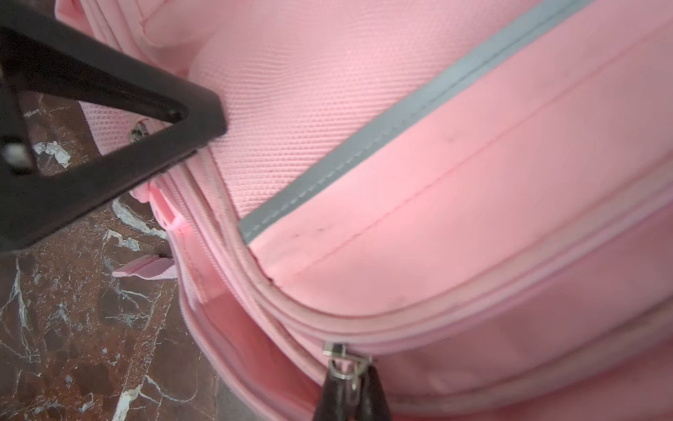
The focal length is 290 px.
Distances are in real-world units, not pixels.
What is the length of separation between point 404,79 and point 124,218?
24.9 centimetres

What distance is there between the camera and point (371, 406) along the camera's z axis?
7.3 centimetres

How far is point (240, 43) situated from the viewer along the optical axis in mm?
118

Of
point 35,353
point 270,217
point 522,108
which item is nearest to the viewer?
point 522,108

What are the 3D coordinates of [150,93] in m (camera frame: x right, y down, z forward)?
(-0.062, -0.037, 0.102)

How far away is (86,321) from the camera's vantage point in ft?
0.792

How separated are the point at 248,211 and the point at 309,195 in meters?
0.024

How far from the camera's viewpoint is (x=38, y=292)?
0.842 ft

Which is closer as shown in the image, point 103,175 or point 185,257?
point 103,175

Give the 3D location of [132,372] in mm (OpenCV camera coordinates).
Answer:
(-151, 112, 226)

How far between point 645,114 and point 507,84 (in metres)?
0.033

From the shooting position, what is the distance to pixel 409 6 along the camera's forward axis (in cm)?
9.3

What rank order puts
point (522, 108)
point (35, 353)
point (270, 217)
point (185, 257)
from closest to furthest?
point (522, 108)
point (270, 217)
point (185, 257)
point (35, 353)

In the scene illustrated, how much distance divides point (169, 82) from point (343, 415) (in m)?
0.110

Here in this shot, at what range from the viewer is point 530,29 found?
7.9 cm

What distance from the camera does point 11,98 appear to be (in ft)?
0.270

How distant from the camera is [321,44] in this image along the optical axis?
10.2cm

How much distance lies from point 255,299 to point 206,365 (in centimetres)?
14.6

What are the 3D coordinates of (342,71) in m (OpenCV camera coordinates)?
(0.002, -0.042, 0.096)

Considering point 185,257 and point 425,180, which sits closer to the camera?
point 425,180

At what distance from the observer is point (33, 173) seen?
0.274 feet

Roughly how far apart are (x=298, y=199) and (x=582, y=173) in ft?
0.257
